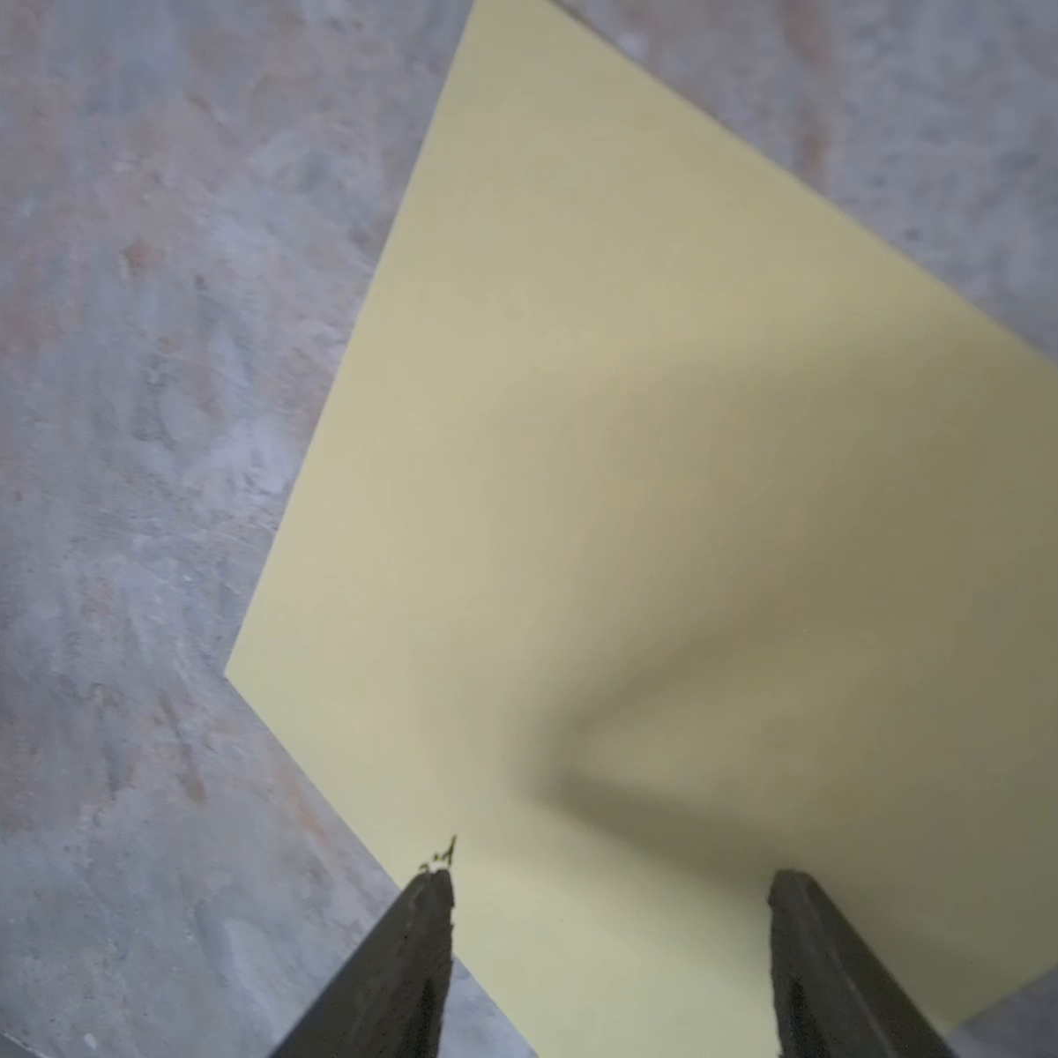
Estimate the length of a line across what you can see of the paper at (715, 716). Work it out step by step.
Real span ≈ 14.6 cm
Edges: (505, 1011), (996, 326)
Apparent span = √((996 − 505)² + (1011 − 326)²) = 843 px
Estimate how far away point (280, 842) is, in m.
0.151
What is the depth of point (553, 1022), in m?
0.122
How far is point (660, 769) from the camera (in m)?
0.101
